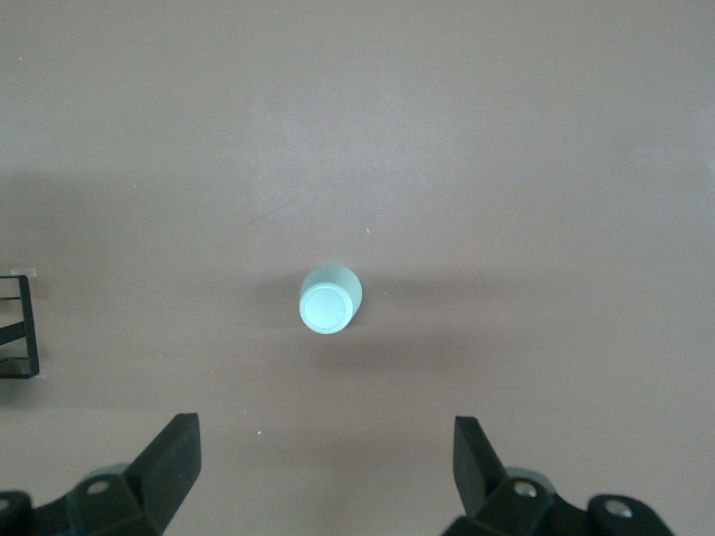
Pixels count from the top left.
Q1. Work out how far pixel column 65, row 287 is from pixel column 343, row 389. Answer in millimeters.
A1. Around 373 millimeters.

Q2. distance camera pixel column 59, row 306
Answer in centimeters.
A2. Around 54.1 centimeters.

